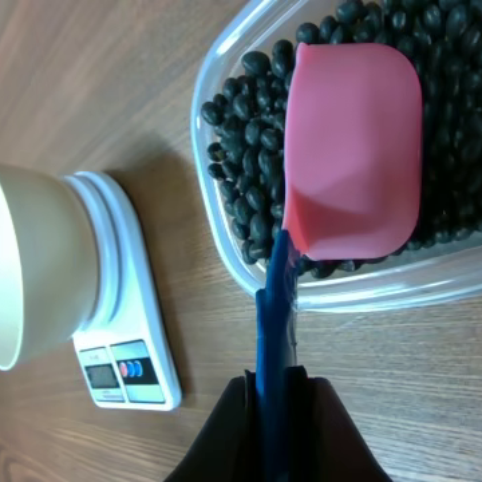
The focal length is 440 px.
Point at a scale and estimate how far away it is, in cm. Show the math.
Position in the image: (119, 340)
Edges: (79, 172), (137, 409)
Span in pixels = sqrt((137 - 79)^2 + (409 - 172)^2) = 244 px
Real span ≈ 21.1 cm
Distance from the camera = focal length * real span / span in pixels = 440 * 21.1 / 244 = 38.0 cm
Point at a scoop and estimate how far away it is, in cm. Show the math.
Position in the image: (355, 99)
Edges: (351, 258), (354, 44)
Span in pixels = sqrt((354 - 351)^2 + (258 - 44)^2) = 214 px
Real span ≈ 6.6 cm
Distance from the camera = focal length * real span / span in pixels = 440 * 6.6 / 214 = 13.6 cm
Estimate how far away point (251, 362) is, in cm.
29.6
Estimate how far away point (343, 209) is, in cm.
12.5
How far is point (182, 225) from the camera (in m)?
0.330
